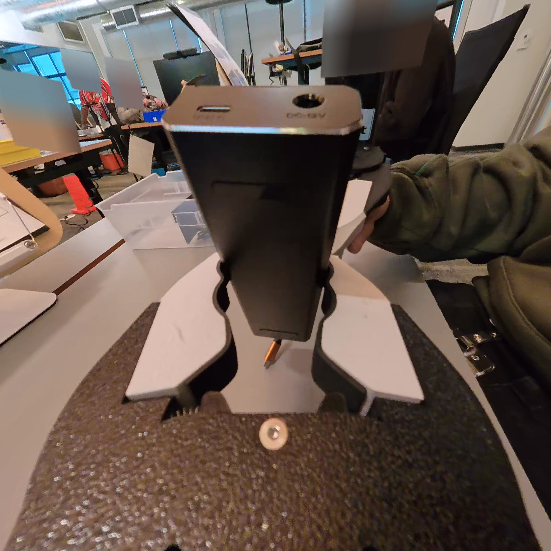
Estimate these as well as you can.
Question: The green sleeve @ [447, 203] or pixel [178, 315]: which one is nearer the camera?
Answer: Pixel [178, 315].

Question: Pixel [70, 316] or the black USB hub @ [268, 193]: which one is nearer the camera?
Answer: The black USB hub @ [268, 193].

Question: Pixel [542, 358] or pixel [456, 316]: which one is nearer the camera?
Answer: Pixel [542, 358].

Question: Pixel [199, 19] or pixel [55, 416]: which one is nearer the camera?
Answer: Pixel [55, 416].

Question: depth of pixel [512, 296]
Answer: 0.248 metres.

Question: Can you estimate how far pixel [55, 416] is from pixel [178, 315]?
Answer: 0.267 metres.

